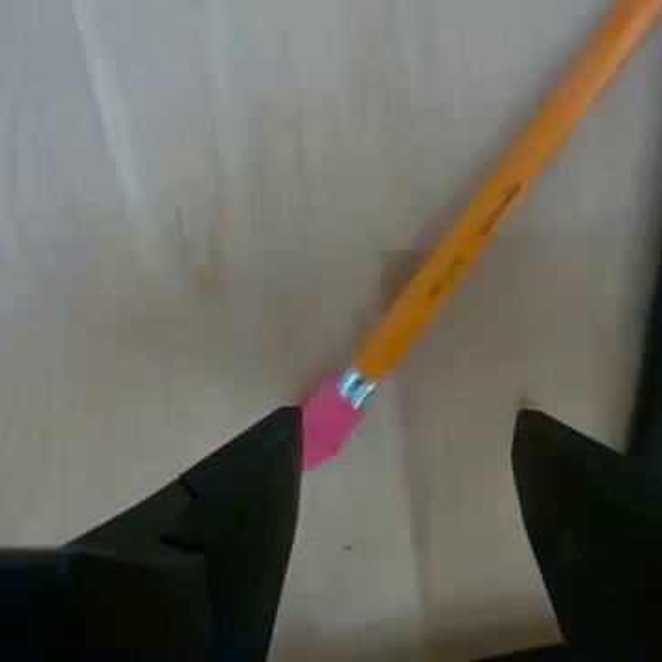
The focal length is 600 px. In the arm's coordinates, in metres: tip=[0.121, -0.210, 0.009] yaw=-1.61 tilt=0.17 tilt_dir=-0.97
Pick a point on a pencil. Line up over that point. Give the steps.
Pencil: pixel (501, 203)
Going straight down, the gripper lands at: (392, 404)
Offset right in the picture ≈ 0.019 m
Offset up in the picture ≈ 0.042 m
Picture right, in the arm's axes = (cos(yaw), sin(yaw)) = (cos(-1.61), sin(-1.61)) = (-0.039, -0.999)
Picture up, in the arm's axes = (-sin(yaw), cos(yaw)) = (0.999, -0.039)
Move = offset right × picture right + offset up × picture up = 0.019 × (-0.039, -0.999) + 0.042 × (0.999, -0.039) = (0.041, -0.021) m
New position = tip + move = (0.121, -0.210) + (0.041, -0.021) = (0.162, -0.231) m
Length of the move = √(0.041² + (-0.021)²) = 0.046 m
Lined up before the move (within 0.02 m)? 0.046 ≥ 0.02, so no
